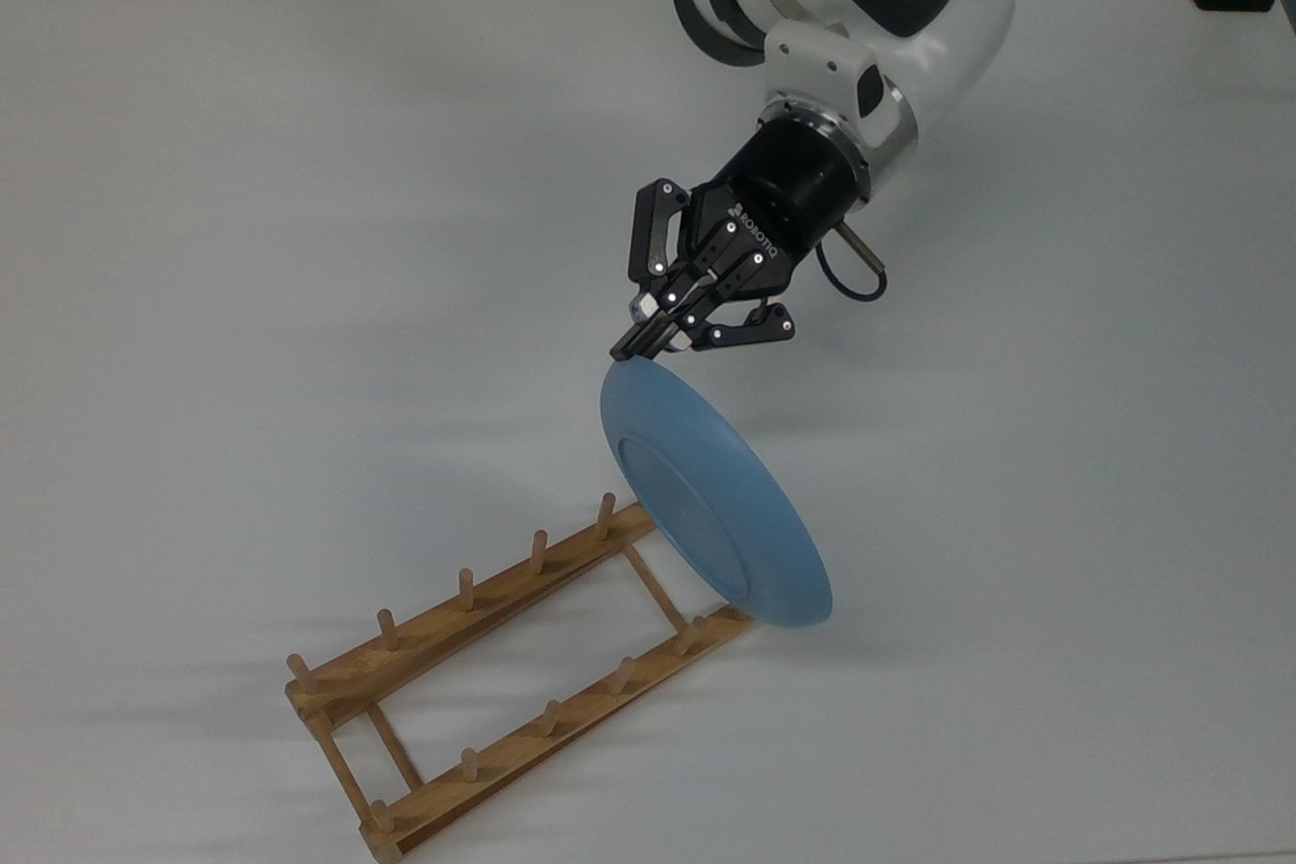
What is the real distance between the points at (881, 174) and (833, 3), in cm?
10.6
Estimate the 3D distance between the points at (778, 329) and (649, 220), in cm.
10.4
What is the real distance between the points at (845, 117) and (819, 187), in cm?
4.3
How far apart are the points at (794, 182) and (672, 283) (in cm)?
9.4
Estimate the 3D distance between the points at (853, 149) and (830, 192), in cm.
3.1
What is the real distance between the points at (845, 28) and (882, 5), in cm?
2.7
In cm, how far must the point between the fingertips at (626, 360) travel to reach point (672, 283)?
5.3
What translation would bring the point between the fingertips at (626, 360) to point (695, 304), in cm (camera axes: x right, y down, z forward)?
4.1, -3.4, 0.3
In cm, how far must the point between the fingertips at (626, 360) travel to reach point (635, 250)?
6.9
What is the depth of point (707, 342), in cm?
69.7
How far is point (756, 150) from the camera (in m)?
0.704
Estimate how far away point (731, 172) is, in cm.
70.3
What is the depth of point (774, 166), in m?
0.692
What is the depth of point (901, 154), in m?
0.727
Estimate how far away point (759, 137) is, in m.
0.714
